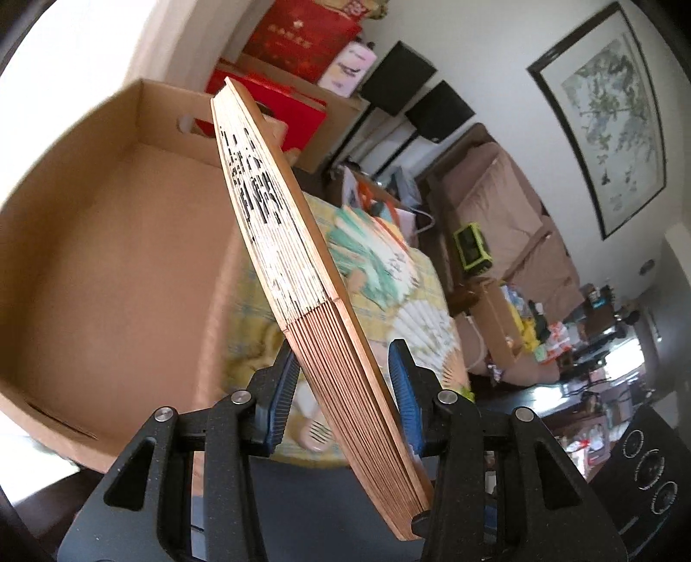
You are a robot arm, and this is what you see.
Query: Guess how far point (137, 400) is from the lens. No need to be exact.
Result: 16 centimeters
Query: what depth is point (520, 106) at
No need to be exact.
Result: 82 centimeters
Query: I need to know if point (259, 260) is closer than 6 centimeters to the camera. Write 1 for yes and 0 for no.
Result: 0
